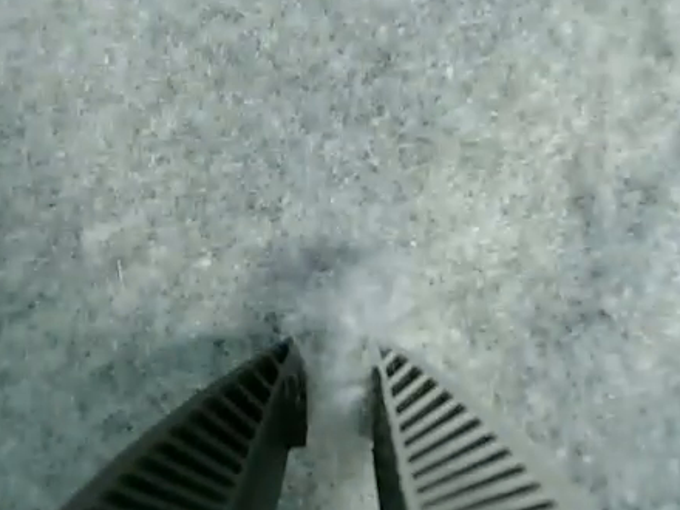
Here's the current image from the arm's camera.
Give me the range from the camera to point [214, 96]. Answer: 141 millimeters or so.
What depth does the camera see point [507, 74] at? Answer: It's roughly 132 millimeters from the lens.
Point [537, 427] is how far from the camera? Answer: The depth is 128 millimeters.
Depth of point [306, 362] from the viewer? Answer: Its depth is about 133 millimeters.
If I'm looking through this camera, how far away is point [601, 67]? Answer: Close to 129 millimeters.
